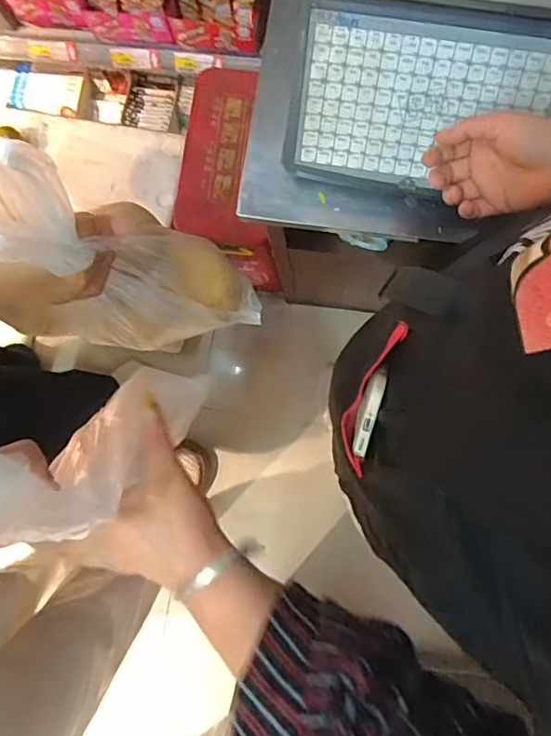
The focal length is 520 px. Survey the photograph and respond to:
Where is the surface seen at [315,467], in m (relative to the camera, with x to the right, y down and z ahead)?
(0.091, 0.198, 1.196)

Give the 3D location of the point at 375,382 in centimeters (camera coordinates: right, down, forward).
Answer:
(8.2, 0.7, 43.4)

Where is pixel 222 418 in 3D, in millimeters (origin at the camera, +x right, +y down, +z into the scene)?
(-114, 97, 1219)

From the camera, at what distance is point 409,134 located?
1.564 feet

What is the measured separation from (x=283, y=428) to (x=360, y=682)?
909 millimetres

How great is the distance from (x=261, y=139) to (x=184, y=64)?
1.519ft

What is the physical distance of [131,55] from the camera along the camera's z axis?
88.8 cm

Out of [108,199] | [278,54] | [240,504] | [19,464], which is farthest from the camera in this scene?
[240,504]

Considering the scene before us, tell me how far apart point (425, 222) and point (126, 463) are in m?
0.39

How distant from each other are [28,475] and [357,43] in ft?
1.41

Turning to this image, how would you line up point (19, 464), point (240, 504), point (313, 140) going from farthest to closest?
point (240, 504)
point (313, 140)
point (19, 464)

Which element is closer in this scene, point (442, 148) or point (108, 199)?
point (442, 148)

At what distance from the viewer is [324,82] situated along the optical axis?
0.46m

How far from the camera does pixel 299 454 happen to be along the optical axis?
3.966 feet

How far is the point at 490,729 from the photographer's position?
1.053ft

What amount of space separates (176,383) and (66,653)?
1.708 feet

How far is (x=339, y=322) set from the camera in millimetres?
1243

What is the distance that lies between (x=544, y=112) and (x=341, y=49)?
202 mm

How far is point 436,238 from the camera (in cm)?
55.7

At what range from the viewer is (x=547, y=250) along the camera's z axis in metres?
0.23

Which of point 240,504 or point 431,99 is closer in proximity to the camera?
point 431,99

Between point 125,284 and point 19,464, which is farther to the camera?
point 125,284

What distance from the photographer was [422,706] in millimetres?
329
